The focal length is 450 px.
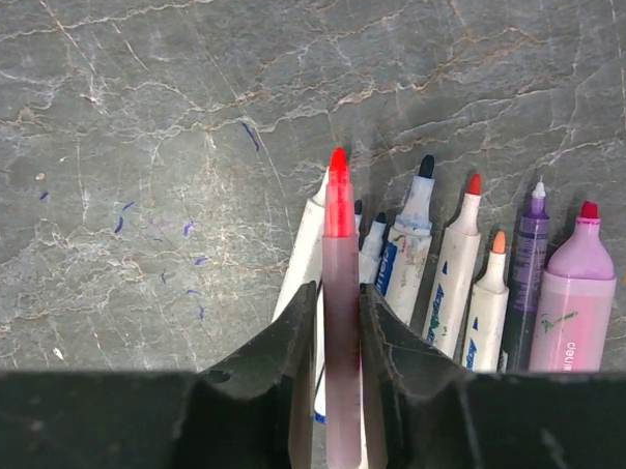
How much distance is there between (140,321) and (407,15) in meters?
0.153

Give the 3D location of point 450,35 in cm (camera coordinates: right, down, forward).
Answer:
(4.5, -6.6, 14.5)

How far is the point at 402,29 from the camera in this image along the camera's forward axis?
0.147 metres

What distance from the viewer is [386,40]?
149 mm

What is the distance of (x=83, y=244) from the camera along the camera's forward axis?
18.2 centimetres

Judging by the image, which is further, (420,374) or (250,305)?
(250,305)

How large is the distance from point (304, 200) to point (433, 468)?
0.129 m

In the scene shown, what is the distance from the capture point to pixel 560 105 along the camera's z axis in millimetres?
144

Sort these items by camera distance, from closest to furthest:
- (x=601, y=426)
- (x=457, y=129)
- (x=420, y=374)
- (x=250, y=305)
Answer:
(x=601, y=426) → (x=420, y=374) → (x=457, y=129) → (x=250, y=305)

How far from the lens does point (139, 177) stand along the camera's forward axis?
17.2cm

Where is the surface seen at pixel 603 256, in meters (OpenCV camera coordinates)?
(0.096, 0.007, 0.140)

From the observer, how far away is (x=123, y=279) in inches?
7.19

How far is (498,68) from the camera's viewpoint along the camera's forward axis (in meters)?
0.145

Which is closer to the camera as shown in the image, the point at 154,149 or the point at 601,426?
the point at 601,426

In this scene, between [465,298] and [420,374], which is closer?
[420,374]

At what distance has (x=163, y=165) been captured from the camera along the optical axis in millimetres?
170

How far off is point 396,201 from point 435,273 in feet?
0.101

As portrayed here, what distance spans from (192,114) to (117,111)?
0.028 metres

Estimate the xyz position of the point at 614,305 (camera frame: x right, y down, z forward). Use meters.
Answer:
(0.110, 0.026, 0.155)

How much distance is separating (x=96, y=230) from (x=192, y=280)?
1.64 inches

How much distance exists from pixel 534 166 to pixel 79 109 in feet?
0.540

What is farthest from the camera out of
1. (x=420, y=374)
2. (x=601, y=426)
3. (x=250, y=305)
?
(x=250, y=305)

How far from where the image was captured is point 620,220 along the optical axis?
0.149 meters
